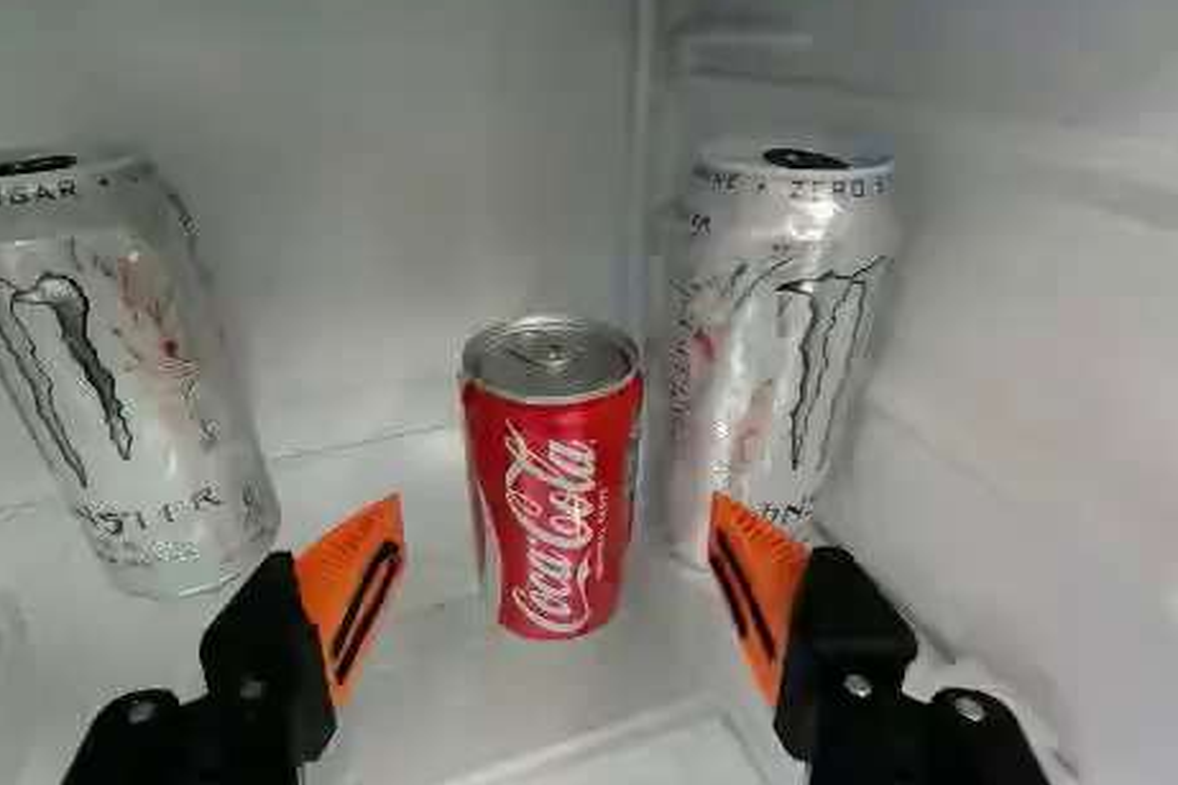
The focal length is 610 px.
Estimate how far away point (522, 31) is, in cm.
27.2
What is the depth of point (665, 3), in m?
0.282
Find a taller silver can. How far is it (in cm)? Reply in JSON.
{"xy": [70, 244], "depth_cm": 16.4}
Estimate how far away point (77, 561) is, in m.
0.323
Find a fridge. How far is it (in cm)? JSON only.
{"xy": [428, 26], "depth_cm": 25.9}
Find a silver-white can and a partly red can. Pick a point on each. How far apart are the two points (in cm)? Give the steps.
Silver-white can: pixel (785, 239), depth ≈ 16.0 cm
Partly red can: pixel (553, 379), depth ≈ 17.5 cm
Difference across the image ≈ 7.1 cm
Depth difference = 17.5 − 16.0 = 1.5 cm
Total distance = √(difference across the image² + depth difference²) = √(7.1² + 1.5²) = 7.3 cm
